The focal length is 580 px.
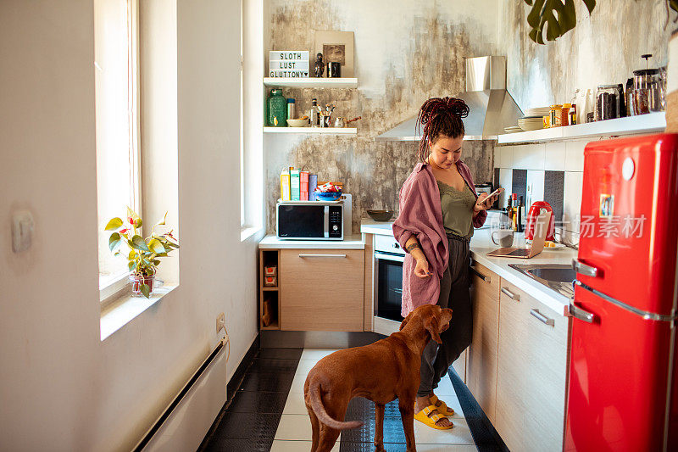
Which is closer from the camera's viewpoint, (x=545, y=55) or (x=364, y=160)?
(x=545, y=55)

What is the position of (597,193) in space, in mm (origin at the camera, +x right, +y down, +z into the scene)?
(718, -89, 1604)

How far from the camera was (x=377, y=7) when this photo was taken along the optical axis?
4.29 metres

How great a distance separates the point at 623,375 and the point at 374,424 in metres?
1.54

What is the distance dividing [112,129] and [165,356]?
829mm

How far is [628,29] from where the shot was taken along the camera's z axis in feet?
7.70

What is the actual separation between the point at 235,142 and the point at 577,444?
7.56 ft

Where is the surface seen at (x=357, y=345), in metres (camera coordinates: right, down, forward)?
(0.12, 0.81, 3.91)

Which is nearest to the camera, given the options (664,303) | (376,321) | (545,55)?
(664,303)

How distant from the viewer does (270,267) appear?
3898mm

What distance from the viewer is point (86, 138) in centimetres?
148

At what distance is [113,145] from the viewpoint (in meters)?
2.02

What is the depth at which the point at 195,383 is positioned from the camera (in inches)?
88.7

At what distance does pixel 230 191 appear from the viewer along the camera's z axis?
3.15m

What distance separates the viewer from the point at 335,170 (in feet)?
14.4

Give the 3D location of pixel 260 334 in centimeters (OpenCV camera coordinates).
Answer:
(-54, 74, 395)

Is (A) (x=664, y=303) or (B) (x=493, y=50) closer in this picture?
(A) (x=664, y=303)

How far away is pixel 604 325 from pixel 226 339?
189 centimetres

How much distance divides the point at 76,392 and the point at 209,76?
1674 mm

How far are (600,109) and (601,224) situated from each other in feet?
2.71

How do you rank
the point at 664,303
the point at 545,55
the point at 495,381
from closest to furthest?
the point at 664,303, the point at 495,381, the point at 545,55

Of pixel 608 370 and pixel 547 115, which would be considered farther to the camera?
pixel 547 115

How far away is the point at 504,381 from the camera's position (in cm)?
239
